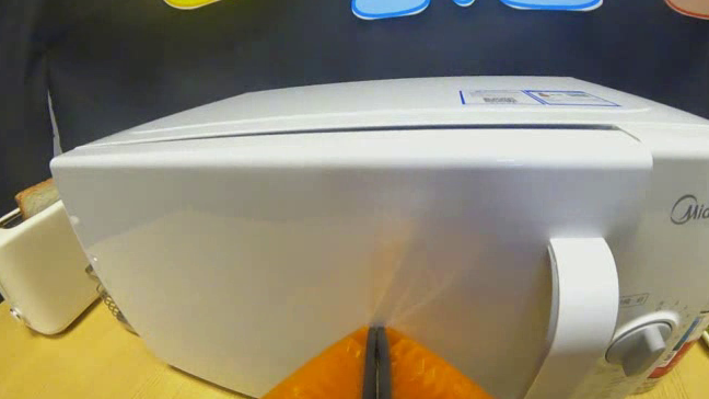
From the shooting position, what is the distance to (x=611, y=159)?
0.285 ft

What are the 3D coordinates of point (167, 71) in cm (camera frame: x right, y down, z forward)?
(-36.2, -27.2, 57.9)

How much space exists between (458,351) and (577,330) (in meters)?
0.065

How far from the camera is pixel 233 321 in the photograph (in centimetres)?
17.5

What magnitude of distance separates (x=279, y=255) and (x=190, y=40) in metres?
0.602

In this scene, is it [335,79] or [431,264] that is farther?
[335,79]

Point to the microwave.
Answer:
(352, 261)

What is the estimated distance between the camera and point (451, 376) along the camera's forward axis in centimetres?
10.1

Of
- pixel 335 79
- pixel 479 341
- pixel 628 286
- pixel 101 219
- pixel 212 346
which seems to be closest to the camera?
pixel 628 286

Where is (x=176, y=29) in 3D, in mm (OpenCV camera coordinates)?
(-341, -357, 539)

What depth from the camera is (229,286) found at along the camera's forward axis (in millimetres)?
158

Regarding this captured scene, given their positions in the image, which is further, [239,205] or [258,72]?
[258,72]

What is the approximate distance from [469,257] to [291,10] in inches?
20.91

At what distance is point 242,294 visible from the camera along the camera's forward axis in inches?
6.23

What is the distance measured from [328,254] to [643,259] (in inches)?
4.67

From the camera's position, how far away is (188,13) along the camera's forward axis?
521 millimetres

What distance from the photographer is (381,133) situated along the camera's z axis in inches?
4.69

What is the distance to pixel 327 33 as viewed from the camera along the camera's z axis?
1.585 ft
